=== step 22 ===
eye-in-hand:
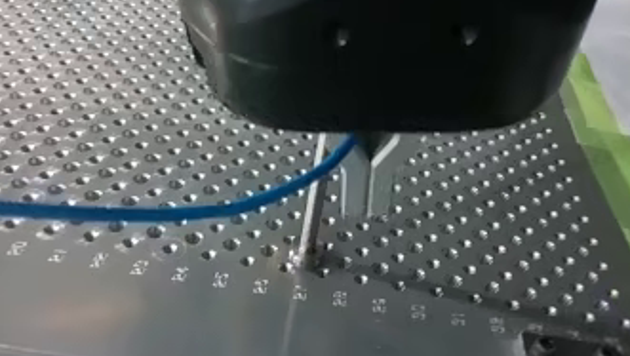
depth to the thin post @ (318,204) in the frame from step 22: 28.2 cm
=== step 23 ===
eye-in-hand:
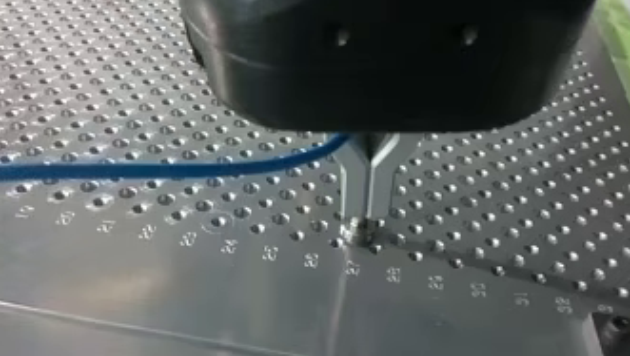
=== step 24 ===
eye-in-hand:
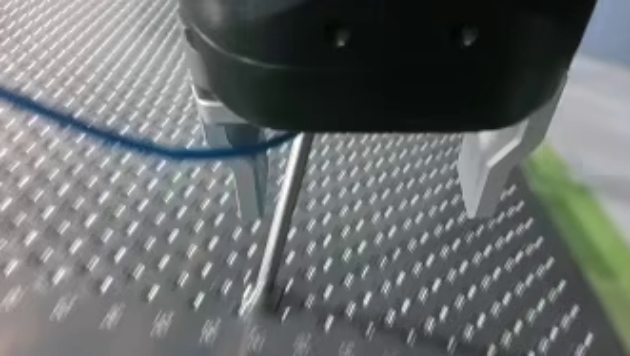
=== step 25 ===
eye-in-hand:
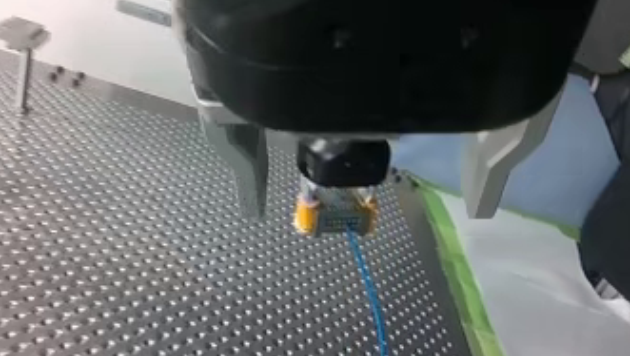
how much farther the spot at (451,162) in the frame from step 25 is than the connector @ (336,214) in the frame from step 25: 56.3 cm
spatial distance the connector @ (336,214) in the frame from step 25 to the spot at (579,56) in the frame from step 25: 108.9 cm
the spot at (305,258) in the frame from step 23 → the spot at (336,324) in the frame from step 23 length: 4.1 cm
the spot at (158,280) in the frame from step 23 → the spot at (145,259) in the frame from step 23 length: 1.4 cm
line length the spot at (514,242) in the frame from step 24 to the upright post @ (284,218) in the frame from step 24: 18.2 cm
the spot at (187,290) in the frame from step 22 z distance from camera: 28.0 cm
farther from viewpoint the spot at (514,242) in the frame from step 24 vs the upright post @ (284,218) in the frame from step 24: the spot at (514,242) in the frame from step 24
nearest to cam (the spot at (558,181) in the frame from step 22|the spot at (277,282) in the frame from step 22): the spot at (277,282) in the frame from step 22
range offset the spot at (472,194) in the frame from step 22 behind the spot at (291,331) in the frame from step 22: 10.0 cm
